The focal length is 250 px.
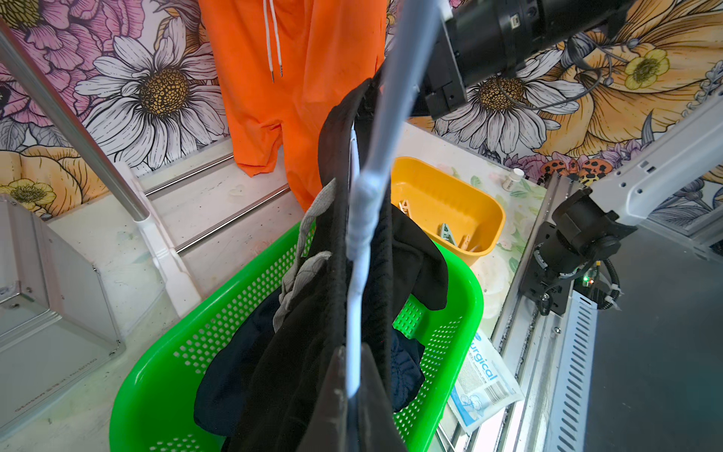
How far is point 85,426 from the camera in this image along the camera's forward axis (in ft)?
0.959

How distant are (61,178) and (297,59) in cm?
48.7

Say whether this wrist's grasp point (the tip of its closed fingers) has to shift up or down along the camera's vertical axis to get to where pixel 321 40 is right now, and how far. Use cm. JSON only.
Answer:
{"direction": "up", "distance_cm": 27.3}

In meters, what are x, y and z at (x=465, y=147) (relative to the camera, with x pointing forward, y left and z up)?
(0.781, -0.344, 0.205)

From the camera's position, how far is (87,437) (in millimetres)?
286

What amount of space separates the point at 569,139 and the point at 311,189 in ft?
2.100

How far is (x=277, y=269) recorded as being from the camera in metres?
0.360

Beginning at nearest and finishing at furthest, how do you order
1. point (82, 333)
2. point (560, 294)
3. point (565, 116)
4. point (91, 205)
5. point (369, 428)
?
point (369, 428) < point (82, 333) < point (560, 294) < point (91, 205) < point (565, 116)

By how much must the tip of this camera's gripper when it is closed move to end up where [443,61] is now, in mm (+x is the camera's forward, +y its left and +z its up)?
(91, -65, 158)

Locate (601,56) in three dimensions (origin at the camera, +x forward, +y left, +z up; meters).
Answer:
(0.522, -0.511, 0.313)

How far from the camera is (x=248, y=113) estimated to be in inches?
20.99

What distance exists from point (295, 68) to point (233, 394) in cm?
43.6

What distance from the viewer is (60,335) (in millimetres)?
268

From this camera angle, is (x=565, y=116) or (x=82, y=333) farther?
(x=565, y=116)

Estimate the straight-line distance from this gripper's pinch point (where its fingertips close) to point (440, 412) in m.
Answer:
0.208

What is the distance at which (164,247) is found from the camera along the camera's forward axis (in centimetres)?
39.6

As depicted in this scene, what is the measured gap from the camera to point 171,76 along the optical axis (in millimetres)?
531

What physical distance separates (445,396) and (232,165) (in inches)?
22.82

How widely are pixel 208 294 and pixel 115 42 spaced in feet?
1.459

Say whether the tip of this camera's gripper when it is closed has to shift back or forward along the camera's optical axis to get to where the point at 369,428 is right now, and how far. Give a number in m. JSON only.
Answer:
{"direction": "back", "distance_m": 0.035}

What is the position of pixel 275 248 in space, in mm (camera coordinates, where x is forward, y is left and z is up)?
(353, 108, -39)

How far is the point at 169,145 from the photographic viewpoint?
591mm

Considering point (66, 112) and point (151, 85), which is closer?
point (66, 112)

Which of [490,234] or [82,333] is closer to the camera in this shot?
[82,333]

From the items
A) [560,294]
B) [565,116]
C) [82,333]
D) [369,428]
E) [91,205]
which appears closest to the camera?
[369,428]

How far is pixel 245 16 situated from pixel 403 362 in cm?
56.3

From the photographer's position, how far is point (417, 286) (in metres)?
0.360
